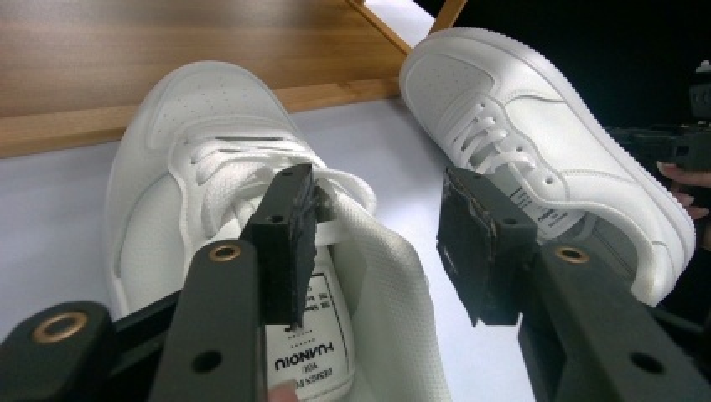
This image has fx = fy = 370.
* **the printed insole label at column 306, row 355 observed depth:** 13.0 cm
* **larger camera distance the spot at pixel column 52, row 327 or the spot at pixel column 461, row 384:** The spot at pixel column 461, row 384
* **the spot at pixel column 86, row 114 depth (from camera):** 21.3 cm
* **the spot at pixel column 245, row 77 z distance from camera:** 20.9 cm
